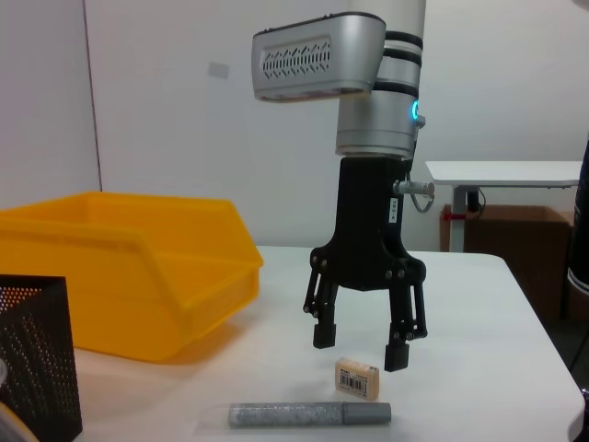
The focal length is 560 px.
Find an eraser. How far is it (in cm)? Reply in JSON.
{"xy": [356, 379], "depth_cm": 41.5}
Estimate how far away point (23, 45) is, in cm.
69.5
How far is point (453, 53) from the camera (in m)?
2.550
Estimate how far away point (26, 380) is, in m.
0.322
